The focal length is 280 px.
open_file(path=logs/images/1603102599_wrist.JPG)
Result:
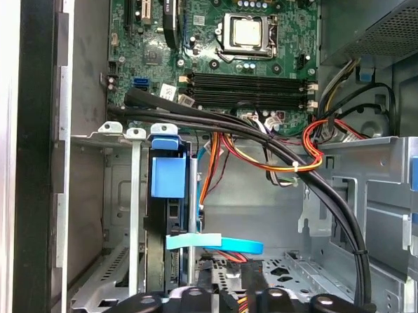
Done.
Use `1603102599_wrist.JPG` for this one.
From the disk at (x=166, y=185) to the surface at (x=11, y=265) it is 0.098 m.
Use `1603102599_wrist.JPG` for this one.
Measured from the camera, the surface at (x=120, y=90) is 0.318 m away.
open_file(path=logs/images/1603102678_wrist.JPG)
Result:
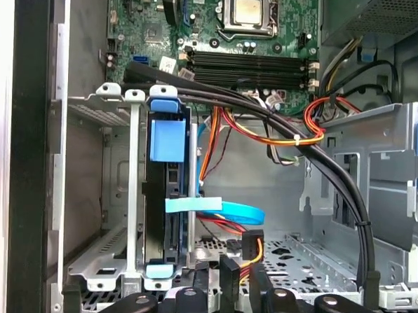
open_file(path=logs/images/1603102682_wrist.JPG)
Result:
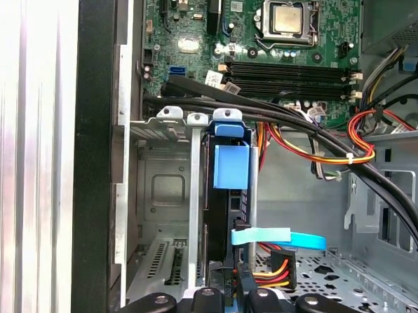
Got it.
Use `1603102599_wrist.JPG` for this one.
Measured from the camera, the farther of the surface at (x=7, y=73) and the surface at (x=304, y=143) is the surface at (x=304, y=143).
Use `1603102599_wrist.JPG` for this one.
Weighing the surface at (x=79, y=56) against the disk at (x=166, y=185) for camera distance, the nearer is the disk at (x=166, y=185).
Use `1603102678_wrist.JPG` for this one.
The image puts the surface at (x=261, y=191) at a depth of 0.341 m.
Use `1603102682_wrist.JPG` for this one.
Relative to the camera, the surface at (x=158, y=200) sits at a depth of 0.316 m.
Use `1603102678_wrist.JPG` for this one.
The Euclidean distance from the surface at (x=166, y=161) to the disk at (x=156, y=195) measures 0.024 m.
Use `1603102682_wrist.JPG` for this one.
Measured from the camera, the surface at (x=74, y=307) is 0.143 m away.
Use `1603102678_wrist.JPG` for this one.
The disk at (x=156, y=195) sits 0.180 m from the camera.
